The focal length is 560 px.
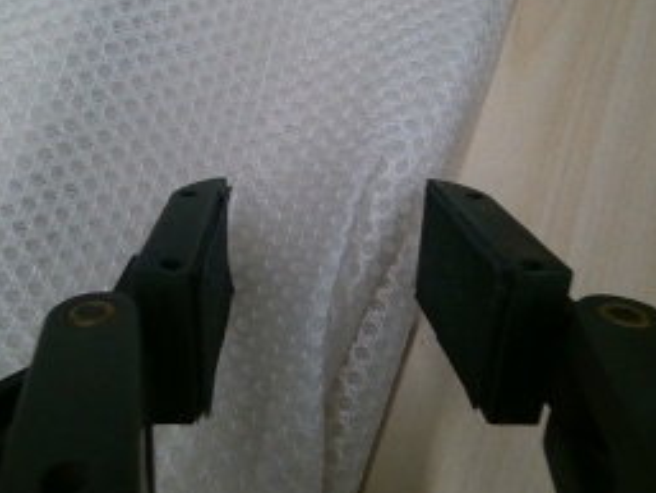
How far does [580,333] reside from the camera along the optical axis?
6.9 centimetres

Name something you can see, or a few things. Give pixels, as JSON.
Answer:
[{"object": "mesh", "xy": [1, 111]}]

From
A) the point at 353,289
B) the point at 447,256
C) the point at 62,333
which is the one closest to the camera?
the point at 62,333

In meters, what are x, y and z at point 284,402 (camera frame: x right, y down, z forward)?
(-0.009, 0.030, 0.107)

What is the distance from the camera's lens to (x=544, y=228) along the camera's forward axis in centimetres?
12.3

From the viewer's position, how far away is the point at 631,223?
126mm

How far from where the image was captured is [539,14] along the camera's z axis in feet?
0.435

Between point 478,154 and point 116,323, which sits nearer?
point 116,323

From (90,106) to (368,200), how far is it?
0.062 metres

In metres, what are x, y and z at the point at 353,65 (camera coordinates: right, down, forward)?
(0.005, -0.040, 0.122)

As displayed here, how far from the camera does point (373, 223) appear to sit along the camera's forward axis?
0.116 meters

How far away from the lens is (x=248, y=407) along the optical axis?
0.107 metres

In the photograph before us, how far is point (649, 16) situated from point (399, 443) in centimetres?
11.6

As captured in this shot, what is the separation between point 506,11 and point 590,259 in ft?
0.197

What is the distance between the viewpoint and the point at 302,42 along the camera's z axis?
12.2cm

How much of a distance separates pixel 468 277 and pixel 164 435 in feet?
0.215

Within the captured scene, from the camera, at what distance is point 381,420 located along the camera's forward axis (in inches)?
4.46
